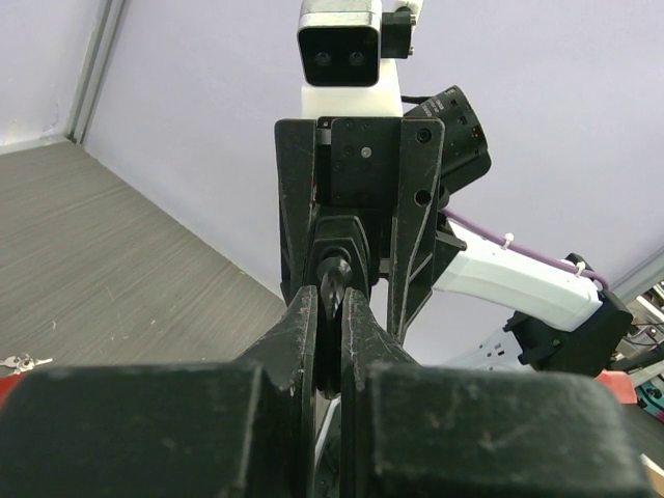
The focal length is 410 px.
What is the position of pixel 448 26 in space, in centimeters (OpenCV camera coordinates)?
(18.1, -35.0, 62.7)

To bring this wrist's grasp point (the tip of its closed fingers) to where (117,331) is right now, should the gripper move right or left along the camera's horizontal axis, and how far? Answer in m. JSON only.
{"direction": "left", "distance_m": 0.304}

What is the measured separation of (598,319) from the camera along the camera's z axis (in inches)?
16.06

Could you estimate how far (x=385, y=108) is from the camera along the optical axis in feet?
0.757

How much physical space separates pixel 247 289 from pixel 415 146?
63.2cm

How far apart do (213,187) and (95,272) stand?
28.8cm

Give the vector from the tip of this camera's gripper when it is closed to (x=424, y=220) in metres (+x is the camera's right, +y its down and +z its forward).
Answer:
(0.049, -0.032, 0.056)

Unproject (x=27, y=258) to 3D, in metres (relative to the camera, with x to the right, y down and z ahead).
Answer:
(-0.438, 0.011, 0.578)

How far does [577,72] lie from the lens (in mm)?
608

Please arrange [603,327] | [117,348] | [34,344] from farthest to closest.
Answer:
[117,348] > [34,344] > [603,327]

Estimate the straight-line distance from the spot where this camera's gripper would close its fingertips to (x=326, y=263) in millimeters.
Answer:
22

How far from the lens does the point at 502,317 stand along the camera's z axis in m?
0.802

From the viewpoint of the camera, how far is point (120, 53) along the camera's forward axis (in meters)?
0.765

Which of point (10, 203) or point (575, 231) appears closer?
point (10, 203)

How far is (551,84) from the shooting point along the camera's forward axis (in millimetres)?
622

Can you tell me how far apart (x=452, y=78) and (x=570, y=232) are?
0.334m

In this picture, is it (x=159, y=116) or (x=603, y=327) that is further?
(x=159, y=116)

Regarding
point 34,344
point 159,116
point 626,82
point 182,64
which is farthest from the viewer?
point 159,116

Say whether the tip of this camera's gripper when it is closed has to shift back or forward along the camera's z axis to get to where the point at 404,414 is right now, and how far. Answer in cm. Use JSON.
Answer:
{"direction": "back", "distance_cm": 11.7}

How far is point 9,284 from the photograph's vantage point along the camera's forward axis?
537 mm

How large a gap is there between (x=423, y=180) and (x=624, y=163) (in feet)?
2.000

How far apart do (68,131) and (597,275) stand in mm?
962

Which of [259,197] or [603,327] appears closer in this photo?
[603,327]

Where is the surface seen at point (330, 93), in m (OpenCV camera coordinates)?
(-0.001, -0.090, 0.233)

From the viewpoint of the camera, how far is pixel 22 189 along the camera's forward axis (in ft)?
2.165

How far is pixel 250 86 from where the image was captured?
0.730 m

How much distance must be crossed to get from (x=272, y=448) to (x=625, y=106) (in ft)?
2.499
